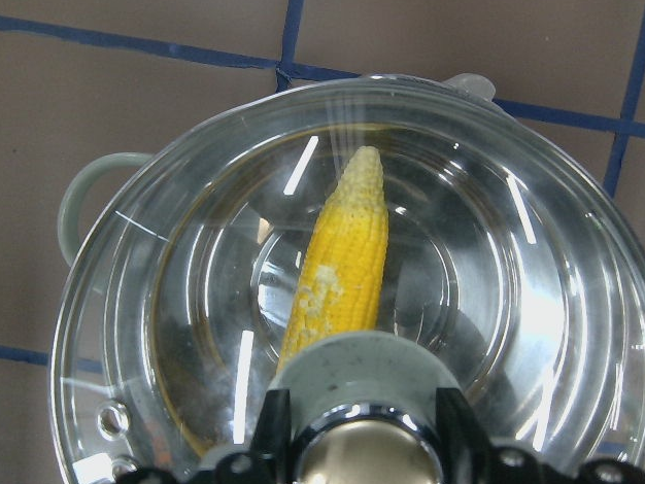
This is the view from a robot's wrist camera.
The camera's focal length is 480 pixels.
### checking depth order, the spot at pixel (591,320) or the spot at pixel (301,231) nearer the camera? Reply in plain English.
That's the spot at pixel (591,320).

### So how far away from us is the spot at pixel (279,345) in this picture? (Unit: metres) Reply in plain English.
The spot at pixel (279,345) sits about 0.296 m away.

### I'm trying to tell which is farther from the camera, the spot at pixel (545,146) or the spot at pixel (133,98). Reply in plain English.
I think the spot at pixel (133,98).

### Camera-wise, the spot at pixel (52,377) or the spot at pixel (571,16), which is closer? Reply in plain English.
Should be the spot at pixel (52,377).

